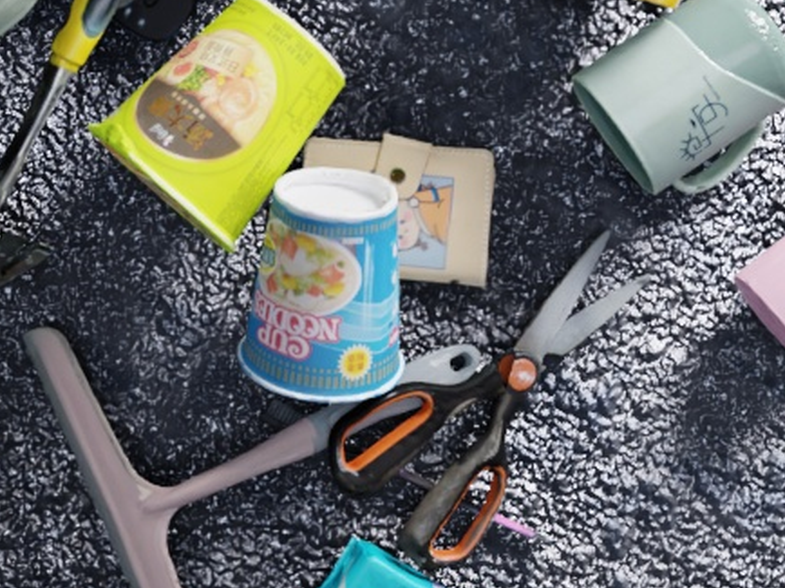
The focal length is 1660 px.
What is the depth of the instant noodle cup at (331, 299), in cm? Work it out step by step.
Opposite edges: (320, 167), (320, 402)
Real size across the line of sight ≈ 13.4 cm
Size in pixels = 402 − 167 = 235 px
Depth = focal length × real size / size in pixels = 1660 × 13.4 / 235 = 94.7 cm
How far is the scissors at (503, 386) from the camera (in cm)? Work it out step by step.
Opposite edges: (365, 495), (641, 280)
Real size across the line of sight ≈ 20.5 cm
Size in pixels = √((641 − 365)² + (495 − 280)²) = 350 px
Depth = focal length × real size / size in pixels = 1660 × 20.5 / 350 = 97.2 cm
